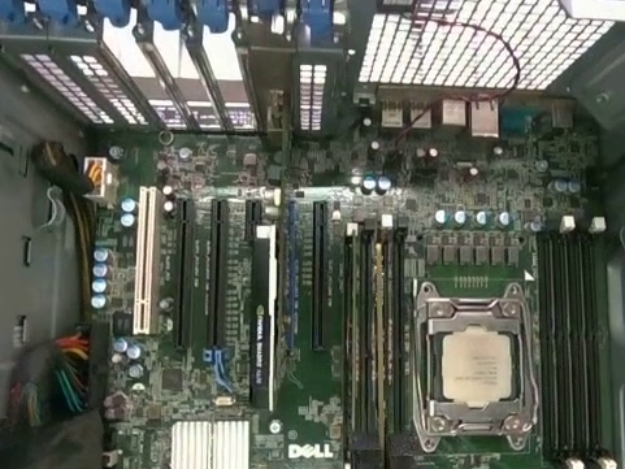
Report the point-to-point distance between the surface at (616, 266) and the surface at (66, 183).
(a) 32.7 centimeters
(b) 16.9 centimeters
(c) 4.5 centimeters
(d) 8.8 centimeters
Answer: a
Give me the range from the camera to the surface at (66, 183).
(a) 2.9 centimeters
(b) 12.8 centimeters
(c) 6.1 centimeters
(d) 26.9 centimeters
Answer: d
What's the camera depth reading for the surface at (616, 266)?
(a) 31.6 centimeters
(b) 8.2 centimeters
(c) 62.0 centimeters
(d) 16.2 centimeters
Answer: a
